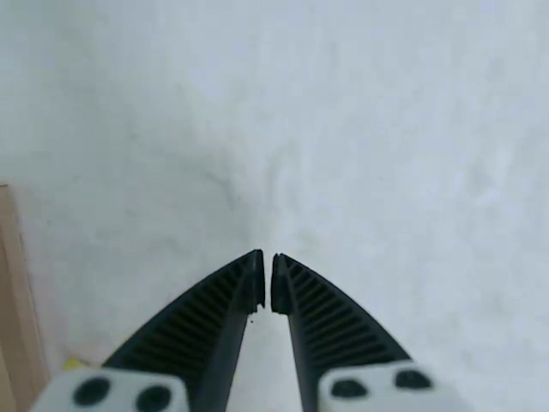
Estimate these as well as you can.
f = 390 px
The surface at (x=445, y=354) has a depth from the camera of 14.8 cm.
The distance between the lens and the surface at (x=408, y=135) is 13.3 cm.
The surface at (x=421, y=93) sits 13.1 cm from the camera.
